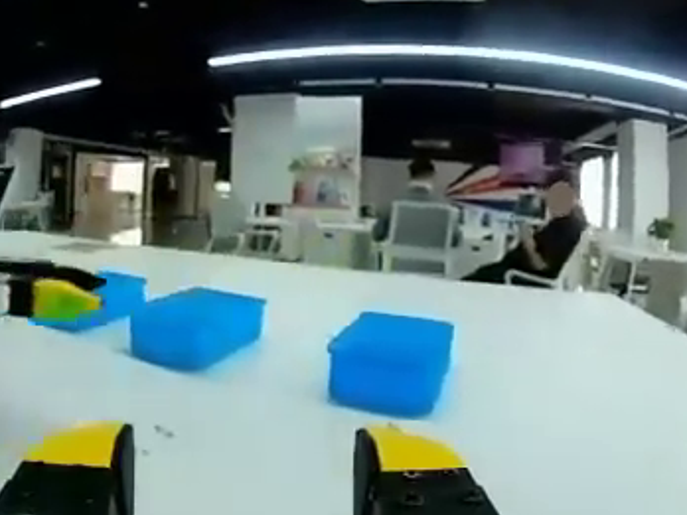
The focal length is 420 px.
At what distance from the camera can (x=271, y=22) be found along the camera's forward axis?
3219mm

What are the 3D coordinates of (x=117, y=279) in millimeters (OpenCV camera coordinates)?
(-362, 39, 600)

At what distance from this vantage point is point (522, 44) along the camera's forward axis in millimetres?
3313

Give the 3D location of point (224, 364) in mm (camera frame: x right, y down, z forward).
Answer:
(-135, 127, 460)

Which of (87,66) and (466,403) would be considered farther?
(87,66)

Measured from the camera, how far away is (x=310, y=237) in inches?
137.59

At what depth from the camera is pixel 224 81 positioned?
4.395m

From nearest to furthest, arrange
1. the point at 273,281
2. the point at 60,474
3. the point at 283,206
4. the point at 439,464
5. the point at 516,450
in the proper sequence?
the point at 60,474 < the point at 439,464 < the point at 516,450 < the point at 273,281 < the point at 283,206

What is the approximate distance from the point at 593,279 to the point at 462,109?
2.593 meters

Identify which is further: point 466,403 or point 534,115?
point 534,115

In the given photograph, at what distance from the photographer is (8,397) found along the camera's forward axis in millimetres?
275

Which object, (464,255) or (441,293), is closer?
(441,293)

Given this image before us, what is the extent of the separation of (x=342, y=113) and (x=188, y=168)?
1828 millimetres

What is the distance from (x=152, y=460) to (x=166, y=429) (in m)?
0.048

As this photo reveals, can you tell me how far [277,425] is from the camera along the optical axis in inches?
13.51

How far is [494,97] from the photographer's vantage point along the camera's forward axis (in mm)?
4923

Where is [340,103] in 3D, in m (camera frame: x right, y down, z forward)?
(0.016, -1.661, 4.308)

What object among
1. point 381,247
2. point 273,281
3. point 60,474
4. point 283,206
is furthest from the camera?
point 283,206

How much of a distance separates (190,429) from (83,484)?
0.903 feet

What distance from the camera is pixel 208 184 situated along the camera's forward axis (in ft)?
14.436

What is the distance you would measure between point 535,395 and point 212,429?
1.160 ft

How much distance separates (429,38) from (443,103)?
5.033 ft

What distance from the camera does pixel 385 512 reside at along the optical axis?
2.89 inches
